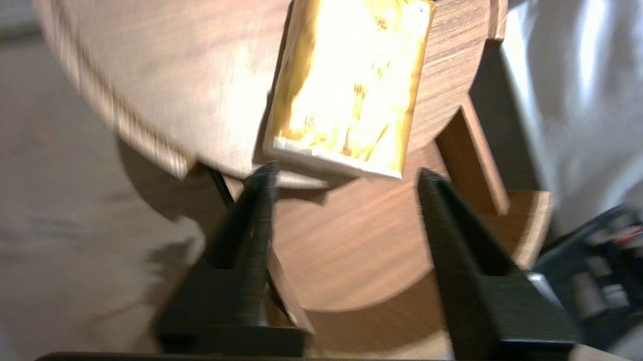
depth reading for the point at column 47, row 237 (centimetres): 75.8
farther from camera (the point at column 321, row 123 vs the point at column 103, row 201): point at column 103, row 201
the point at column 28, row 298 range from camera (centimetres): 74.8
